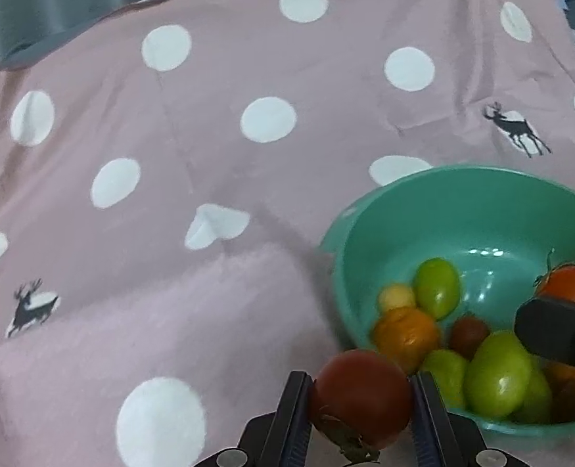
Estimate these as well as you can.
how far away is point (464, 102) from the camera in this shot
[m] No need to be exact. Return JSON.
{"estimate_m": 0.47}

Say whether point (48, 167) sits closer to the lens than point (432, 423) does. Return JSON.
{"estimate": false}

Please give distance of point (251, 414) from point (432, 423). [m] No need to be exact. Return JSON.
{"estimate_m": 0.17}

I need to know: is point (414, 316) over 0.09 meters from the camera? Return JSON.
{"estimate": true}

Where along the depth axis is point (115, 421), counting from the camera (m)? No need to be exact. Return JSON.
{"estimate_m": 0.24}

0.09 meters: is point (251, 414) farther than that from the camera? Return JSON.
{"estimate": true}

Looking at this photo, what's the depth of point (352, 387) (m)? No need to be exact. Return JSON.
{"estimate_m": 0.10}

